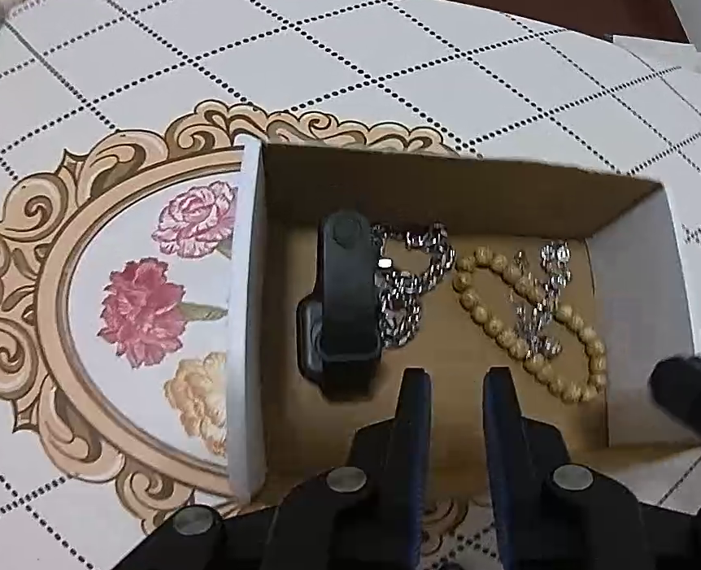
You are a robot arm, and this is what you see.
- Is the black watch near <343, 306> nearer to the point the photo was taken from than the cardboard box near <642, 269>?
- Yes.
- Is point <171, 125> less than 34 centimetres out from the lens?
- Yes.
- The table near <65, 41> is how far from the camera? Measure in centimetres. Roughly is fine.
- 25 centimetres.
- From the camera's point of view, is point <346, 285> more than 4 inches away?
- Yes.
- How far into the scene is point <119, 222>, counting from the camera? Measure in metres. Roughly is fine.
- 0.23 metres.
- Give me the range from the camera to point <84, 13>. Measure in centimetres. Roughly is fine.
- 25 centimetres.
